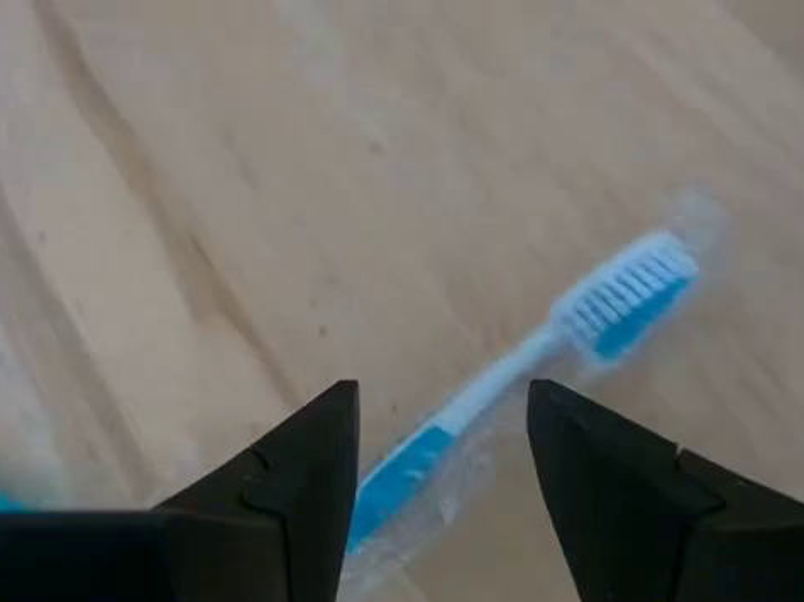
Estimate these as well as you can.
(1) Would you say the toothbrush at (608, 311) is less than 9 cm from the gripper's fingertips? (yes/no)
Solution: Yes
